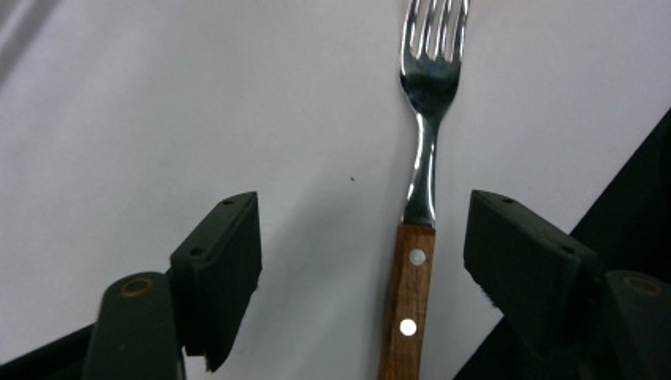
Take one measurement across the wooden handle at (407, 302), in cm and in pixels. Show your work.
Real span ~ 1.4 cm
Edges: (390, 301), (426, 305)
Span in the image = sqrt((426 - 390)**2 + (305 - 301)**2) = 36 px
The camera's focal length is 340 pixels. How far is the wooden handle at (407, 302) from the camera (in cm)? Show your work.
Depth = focal length * real span / span in the image = 340 * 1.4 / 36 = 13.2 cm
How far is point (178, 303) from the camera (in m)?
0.07
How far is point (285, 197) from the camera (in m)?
0.14
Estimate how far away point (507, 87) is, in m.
0.14
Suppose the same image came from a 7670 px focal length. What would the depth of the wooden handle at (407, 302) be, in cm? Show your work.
Depth = focal length * real span / span in the image = 7670 * 1.4 / 36 = 298.3 cm
